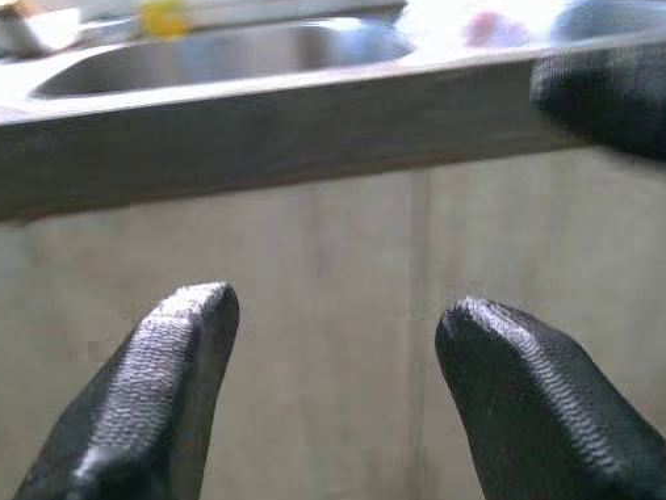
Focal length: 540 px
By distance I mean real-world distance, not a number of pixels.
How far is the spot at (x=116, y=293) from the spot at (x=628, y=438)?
0.554 meters
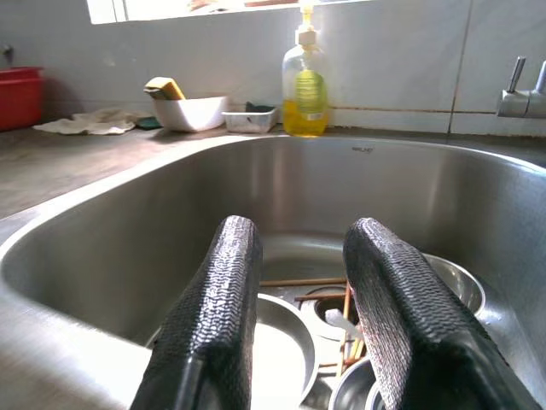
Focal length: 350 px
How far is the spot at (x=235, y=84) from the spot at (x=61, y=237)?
0.438 meters
